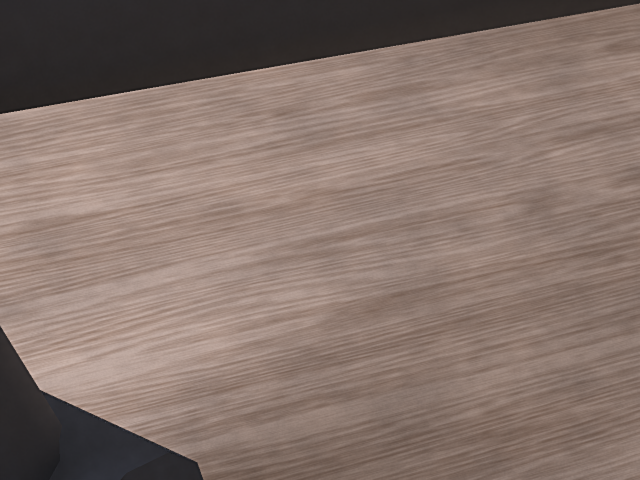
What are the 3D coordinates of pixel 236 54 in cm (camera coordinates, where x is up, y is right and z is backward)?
(4.2, -1.9, -30.9)

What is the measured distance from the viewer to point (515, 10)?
14.10 inches

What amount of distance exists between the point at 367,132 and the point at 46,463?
0.438m

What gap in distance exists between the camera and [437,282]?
680 millimetres

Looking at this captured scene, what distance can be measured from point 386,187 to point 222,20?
45.3 centimetres

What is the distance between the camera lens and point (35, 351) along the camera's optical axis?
2.095 ft

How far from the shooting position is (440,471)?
0.579 meters

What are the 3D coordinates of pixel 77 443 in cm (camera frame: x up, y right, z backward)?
(-5.9, -7.1, -39.7)

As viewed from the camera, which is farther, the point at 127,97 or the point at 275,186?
the point at 127,97

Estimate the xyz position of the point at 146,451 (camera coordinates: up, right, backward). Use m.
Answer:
(-0.063, -0.051, -0.402)

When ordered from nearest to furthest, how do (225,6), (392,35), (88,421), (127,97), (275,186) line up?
(225,6)
(392,35)
(88,421)
(275,186)
(127,97)

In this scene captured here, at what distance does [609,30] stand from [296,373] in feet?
1.254

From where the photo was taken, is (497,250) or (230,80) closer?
(497,250)

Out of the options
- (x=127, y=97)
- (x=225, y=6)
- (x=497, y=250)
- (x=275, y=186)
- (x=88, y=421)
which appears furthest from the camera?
(x=127, y=97)

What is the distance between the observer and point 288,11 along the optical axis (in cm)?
30.5

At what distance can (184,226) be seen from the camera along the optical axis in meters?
0.716

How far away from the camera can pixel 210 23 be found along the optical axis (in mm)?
294

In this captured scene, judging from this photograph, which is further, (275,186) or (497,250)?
(275,186)

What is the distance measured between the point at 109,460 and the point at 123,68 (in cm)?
14.3

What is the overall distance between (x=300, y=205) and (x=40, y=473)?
0.369 meters

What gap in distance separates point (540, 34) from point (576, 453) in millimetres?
372

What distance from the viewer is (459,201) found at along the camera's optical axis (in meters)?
0.735

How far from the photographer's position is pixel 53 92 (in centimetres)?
28.8
